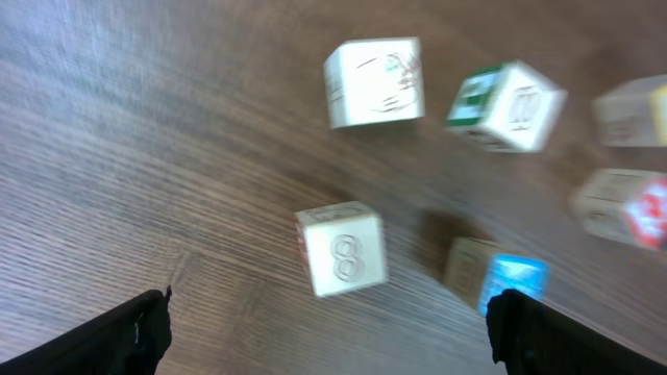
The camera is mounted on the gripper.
Q1. Estimate the real-world distance between the spot at x=311, y=192 and the spot at x=363, y=318.
Options: 76 mm | 165 mm | 356 mm | 35 mm
A1. 76 mm

Q2. The spot at x=245, y=255 is how far from the camera?
Options: 76 mm | 785 mm | 361 mm | 166 mm
A2. 166 mm

Q3. Need depth of the spot at x=602, y=149 from the camera.
Options: 215 mm | 130 mm | 79 mm
A3. 215 mm

Q4. what depth is the spot at x=499, y=196 at
Options: 100 mm | 199 mm | 397 mm
A4. 199 mm

Q5. So how far away from us is the spot at x=444, y=81 in this picture?
Options: 183 mm | 93 mm
A5. 183 mm

Q6. Tell me the distance from the camera to the spot at x=125, y=130.
Options: 218 mm | 148 mm
A6. 148 mm

Q7. Camera distance of the spot at x=311, y=192?
Options: 75 mm | 258 mm | 113 mm | 171 mm
A7. 171 mm

